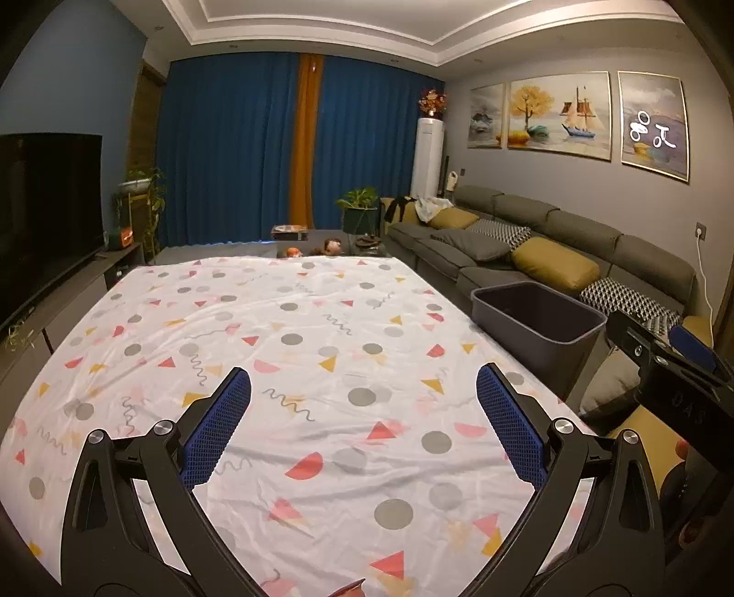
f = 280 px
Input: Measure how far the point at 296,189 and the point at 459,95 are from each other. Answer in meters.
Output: Approximately 2.420 meters.
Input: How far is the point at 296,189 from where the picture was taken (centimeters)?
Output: The camera is 305.4 centimeters from the point at 296,189.
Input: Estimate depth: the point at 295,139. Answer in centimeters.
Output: 282.2 centimeters, roughly.
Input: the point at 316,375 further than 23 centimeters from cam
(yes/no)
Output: Yes
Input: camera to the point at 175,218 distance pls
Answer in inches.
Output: 105.7 inches from the camera.
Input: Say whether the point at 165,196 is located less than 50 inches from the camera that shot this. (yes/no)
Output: No
